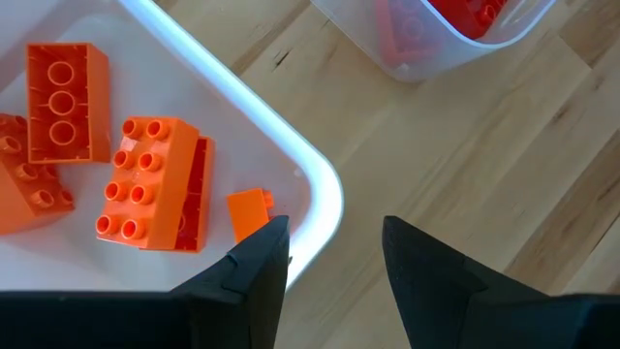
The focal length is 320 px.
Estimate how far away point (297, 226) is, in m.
0.20
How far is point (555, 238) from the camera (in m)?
0.22
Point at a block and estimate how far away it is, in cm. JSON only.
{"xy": [68, 69], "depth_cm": 17.0}
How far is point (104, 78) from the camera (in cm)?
18.2
